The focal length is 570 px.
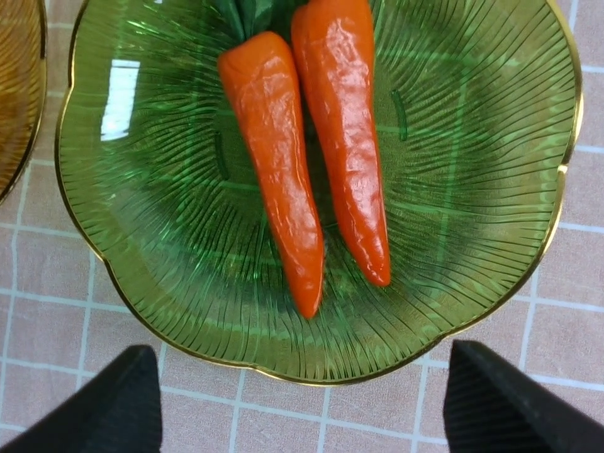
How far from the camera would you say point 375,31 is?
308mm

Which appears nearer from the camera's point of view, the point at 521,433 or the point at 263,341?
the point at 521,433

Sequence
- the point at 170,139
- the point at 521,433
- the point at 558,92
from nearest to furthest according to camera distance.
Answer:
the point at 521,433 < the point at 558,92 < the point at 170,139

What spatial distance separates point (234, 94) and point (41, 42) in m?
0.120

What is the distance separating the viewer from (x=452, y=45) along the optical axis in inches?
11.74

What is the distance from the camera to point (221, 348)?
0.949 feet

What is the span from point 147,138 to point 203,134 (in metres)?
0.031

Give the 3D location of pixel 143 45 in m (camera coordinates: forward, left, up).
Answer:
(0.302, 0.084, 0.096)

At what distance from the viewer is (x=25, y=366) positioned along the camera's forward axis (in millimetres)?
337

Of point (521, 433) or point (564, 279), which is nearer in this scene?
point (521, 433)

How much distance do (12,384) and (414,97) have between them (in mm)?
287

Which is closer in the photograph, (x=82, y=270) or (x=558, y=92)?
(x=558, y=92)

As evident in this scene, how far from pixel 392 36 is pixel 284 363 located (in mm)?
180

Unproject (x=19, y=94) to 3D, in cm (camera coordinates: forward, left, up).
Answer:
(32.5, 16.2, 7.6)

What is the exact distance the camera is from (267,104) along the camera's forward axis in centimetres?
27.7

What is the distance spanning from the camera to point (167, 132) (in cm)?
31.9

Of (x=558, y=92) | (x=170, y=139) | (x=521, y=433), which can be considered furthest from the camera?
(x=170, y=139)

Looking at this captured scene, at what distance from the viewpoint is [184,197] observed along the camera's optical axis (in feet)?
1.051

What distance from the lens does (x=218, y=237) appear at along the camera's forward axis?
0.320 m

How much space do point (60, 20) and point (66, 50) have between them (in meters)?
0.020

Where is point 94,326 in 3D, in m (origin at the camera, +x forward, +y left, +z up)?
(0.331, 0.122, -0.059)

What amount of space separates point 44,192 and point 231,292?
128 millimetres

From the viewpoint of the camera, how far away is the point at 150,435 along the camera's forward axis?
110mm
